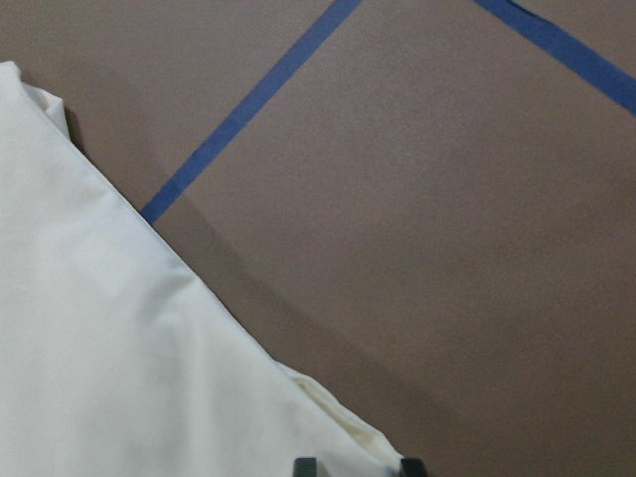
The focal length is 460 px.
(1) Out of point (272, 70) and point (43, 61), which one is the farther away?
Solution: My answer is point (43, 61).
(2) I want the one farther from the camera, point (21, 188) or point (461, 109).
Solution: Point (21, 188) is the farther one.
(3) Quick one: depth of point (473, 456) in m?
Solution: I'd estimate 0.156 m.
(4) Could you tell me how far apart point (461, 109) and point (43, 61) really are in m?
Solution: roughly 0.227 m
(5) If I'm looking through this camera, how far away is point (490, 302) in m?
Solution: Estimated at 0.162 m.
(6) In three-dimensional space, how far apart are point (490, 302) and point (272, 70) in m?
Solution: Approximately 0.134 m.
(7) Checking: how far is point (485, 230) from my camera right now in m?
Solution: 0.166 m.
